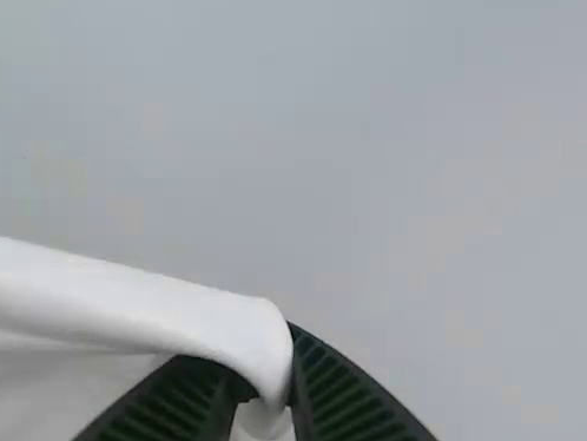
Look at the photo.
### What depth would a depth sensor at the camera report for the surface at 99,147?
51.1 centimeters

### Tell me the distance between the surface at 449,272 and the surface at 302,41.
24.3 centimeters

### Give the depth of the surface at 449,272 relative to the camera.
47.9 centimeters

